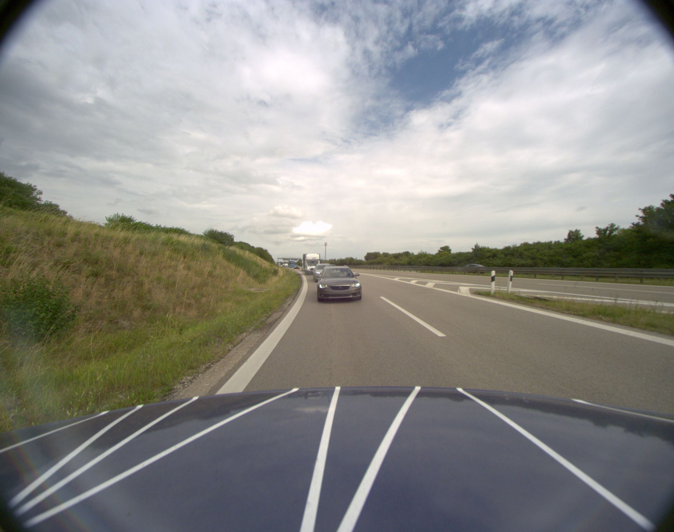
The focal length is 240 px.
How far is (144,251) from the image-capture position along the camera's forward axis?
450 inches

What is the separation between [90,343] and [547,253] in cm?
5048

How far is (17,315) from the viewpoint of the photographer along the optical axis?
454 centimetres

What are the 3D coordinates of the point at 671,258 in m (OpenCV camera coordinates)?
(35.26, -1.06, 25.02)

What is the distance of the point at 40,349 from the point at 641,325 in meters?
12.5

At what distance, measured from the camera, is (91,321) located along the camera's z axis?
19.7ft

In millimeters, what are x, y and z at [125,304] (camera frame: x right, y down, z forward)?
(-6476, 1097, 7205)

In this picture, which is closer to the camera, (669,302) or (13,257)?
(13,257)

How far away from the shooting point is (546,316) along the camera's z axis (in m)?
6.71

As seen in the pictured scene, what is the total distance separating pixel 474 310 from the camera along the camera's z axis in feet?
25.9

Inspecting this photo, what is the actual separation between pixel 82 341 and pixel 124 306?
2.02m

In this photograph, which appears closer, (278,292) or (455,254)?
(278,292)

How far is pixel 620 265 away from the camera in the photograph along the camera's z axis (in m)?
29.2

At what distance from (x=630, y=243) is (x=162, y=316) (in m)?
48.0

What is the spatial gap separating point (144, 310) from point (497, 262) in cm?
5188

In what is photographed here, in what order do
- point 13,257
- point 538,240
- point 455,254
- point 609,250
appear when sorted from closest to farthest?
point 13,257 < point 609,250 < point 538,240 < point 455,254

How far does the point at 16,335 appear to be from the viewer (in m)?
4.44

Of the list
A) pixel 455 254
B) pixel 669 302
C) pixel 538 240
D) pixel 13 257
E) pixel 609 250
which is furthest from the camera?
pixel 455 254

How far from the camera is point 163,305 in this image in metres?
8.55

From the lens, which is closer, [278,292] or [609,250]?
[278,292]

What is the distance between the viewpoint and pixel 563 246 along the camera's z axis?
35.8 metres

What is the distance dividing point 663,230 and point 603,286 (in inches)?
910

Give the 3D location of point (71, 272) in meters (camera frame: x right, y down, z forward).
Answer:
(-8.10, 0.12, 7.17)
